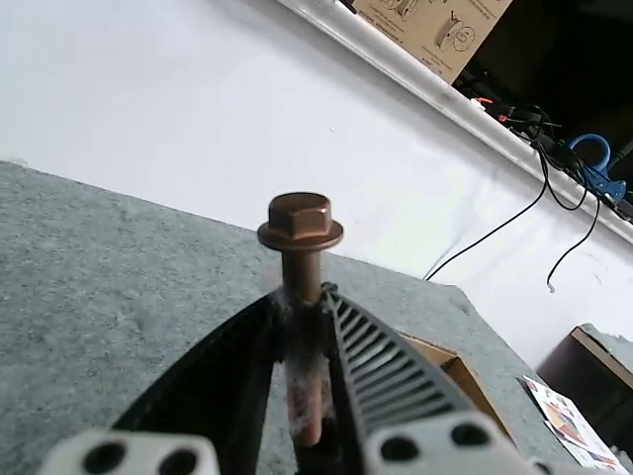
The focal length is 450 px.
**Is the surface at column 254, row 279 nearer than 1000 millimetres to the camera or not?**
Yes.

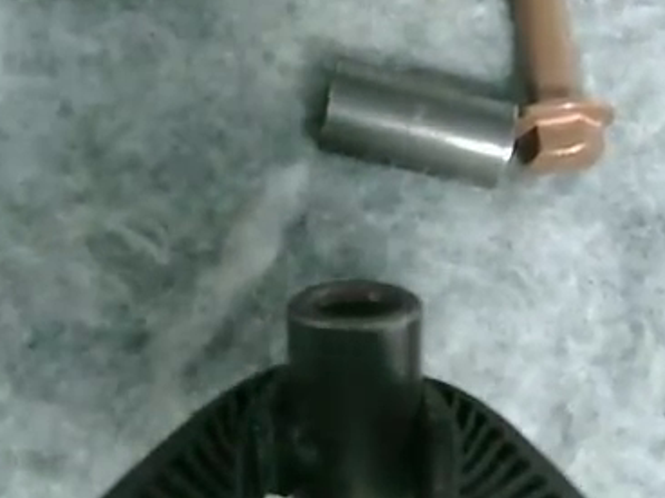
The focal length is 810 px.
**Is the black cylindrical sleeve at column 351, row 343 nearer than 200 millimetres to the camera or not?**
Yes.

